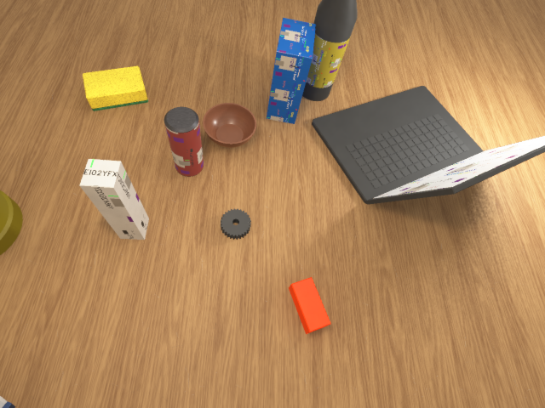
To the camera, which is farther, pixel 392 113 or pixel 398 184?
pixel 392 113

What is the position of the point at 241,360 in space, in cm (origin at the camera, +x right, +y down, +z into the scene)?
(-4.6, 23.2, 48.1)

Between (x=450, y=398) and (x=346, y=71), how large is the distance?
705 mm

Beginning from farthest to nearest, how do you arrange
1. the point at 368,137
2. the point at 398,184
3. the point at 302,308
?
the point at 368,137
the point at 398,184
the point at 302,308

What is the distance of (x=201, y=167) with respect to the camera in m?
0.612

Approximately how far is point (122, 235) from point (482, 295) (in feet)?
2.060

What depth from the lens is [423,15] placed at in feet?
3.186

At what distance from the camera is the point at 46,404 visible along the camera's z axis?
0.429 metres

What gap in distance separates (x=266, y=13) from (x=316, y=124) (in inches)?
15.97

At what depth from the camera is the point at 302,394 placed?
47.0cm

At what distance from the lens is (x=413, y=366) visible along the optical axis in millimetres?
507

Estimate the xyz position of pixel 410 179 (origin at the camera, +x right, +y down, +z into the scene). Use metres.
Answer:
(0.281, -0.049, 0.662)

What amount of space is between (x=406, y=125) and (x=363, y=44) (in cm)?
29.1

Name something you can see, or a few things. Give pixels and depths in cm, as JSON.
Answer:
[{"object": "gear", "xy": [233, 229], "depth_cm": 55.9}, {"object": "can", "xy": [185, 140], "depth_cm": 51.8}, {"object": "box", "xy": [290, 70], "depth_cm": 58.8}]

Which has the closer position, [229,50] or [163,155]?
[163,155]

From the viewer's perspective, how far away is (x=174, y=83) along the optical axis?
2.365 ft

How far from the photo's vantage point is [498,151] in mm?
621

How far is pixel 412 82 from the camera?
822 millimetres
